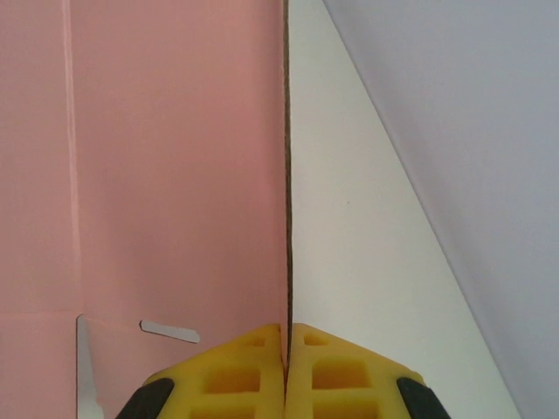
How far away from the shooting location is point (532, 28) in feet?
1.35

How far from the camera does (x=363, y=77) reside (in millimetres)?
571

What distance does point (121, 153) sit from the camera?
0.17 m

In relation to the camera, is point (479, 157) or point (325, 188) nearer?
point (325, 188)

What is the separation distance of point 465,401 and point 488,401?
0.06 meters

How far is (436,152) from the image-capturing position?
20.49 inches

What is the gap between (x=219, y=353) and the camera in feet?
0.24

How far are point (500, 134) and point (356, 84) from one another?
0.21 metres

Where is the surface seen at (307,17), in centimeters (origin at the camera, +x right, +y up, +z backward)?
(3.8, 28.1, -49.5)

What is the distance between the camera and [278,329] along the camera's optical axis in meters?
0.09

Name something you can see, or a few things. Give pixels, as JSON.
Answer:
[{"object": "creases", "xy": [72, 175]}]

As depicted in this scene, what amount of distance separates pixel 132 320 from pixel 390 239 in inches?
12.51

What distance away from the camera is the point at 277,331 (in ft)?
0.28

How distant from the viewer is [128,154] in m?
0.17

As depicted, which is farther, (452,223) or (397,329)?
(452,223)

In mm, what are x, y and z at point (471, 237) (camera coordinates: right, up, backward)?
(286, -43, -509)

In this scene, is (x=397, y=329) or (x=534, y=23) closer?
(x=397, y=329)

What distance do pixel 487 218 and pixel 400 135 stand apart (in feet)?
0.59
